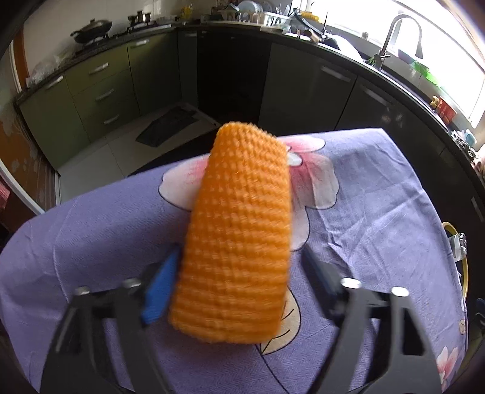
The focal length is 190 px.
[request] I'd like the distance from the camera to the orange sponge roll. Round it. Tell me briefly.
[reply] From the lens, the orange sponge roll is about 8 centimeters away.
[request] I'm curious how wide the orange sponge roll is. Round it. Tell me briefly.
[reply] For the orange sponge roll, the width is 6 centimeters.
